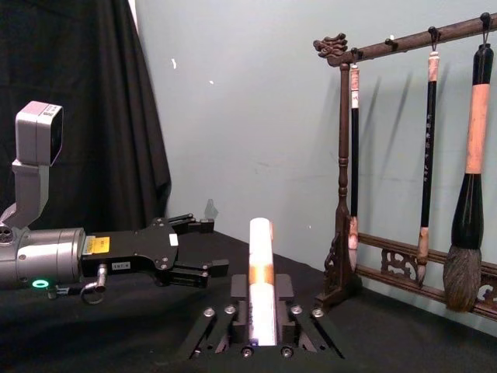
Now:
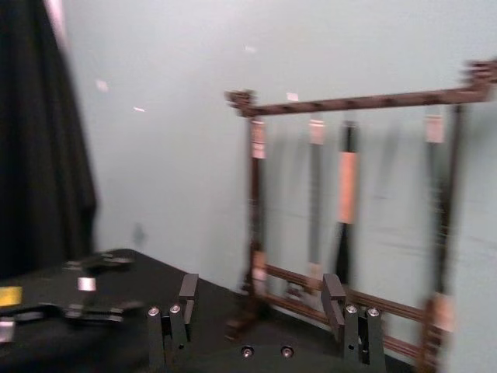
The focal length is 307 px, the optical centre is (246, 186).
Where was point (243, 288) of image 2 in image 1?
[331, 258]
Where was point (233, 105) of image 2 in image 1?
[324, 54]
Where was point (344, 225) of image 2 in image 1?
[475, 178]
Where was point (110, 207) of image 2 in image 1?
[181, 185]
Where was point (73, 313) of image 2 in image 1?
[162, 265]
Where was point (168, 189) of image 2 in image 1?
[241, 162]
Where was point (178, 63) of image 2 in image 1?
[253, 26]
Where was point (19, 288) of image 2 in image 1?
[110, 239]
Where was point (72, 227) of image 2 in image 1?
[146, 204]
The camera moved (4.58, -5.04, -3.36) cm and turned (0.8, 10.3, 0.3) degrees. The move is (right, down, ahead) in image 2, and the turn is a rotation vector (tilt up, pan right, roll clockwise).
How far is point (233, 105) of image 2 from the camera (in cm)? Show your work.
In image 1: (324, 54)
Lens distortion: small
With the camera's turn undone = (324, 54) rotated by (-0.8, -10.3, -0.3) degrees = (266, 62)
Disparity in y = 62 - 105 = -43 px
Pixels from centre = 62 - 186 = -124 px
Depth = (focal length * move down - pixels from centre * move ahead) / disparity = (307 * (-5.04) - (-124) * (-3.36)) / (-43) = (-1547.28 - 416.64) / (-43) = -1963.92 / (-43) = 45.7 cm
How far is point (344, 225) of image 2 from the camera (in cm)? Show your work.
In image 1: (475, 178)
Lens distortion: small
With the camera's turn undone = (475, 178) rotated by (-0.8, -10.3, -0.3) degrees = (398, 182)
Disparity in x = 398 - 344 = 54 px
Pixels from centre = 398 - 246 = 152 px
Depth = (focal length * move right - pixels from centre * move ahead) / disparity = (307 * 4.58 - 152 * (-3.36)) / 54 = (1406.06 - (-510.72)) / 54 = 1916.78 / 54 = 35.5 cm
